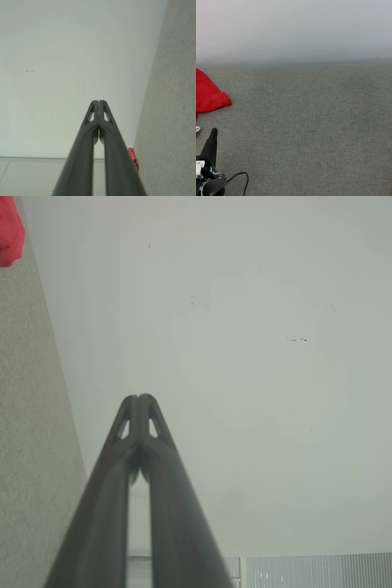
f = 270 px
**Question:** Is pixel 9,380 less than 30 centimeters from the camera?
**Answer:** yes

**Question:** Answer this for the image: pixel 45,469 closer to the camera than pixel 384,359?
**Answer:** yes

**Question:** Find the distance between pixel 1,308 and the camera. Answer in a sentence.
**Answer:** The depth of pixel 1,308 is 20.5 centimeters.

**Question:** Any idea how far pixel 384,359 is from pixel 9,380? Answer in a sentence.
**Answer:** As the crow flies, pixel 384,359 to pixel 9,380 is 65.0 centimeters.

